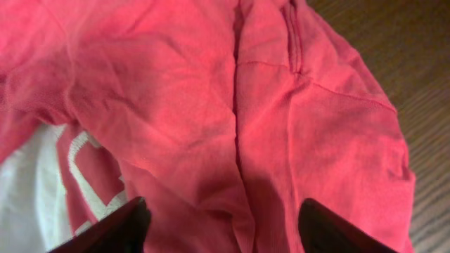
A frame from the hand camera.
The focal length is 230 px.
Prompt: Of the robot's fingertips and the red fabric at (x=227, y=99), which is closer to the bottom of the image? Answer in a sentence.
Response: The robot's fingertips are closer to the bottom edge than the red fabric at (x=227, y=99).

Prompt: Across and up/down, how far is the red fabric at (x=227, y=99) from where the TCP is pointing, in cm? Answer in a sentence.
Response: In the wrist camera view, aligning the jaws with the red fabric at (x=227, y=99) takes a move of 0.2cm right and 3.1cm up.

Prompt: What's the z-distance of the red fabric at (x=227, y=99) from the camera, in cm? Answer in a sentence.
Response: From where the picture was taken, the red fabric at (x=227, y=99) is about 12.8cm away.

